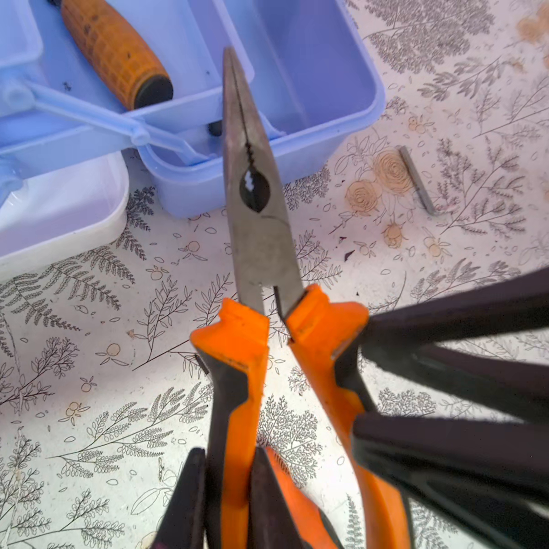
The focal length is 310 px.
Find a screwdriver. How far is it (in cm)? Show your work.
Location: (115, 51)
Endpoints: (92, 66), (137, 33)
Apparent size = √((137 − 92)² + (66 − 33)²) = 56 px
Physical size ≈ 2.5 cm
Depth = focal length × physical size ÷ apparent size = 310 × 2.5 ÷ 56 = 13.8 cm
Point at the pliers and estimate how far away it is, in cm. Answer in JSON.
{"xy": [258, 228], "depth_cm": 8.5}
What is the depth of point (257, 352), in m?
0.080
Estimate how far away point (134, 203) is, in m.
0.230
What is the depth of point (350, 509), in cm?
21.2
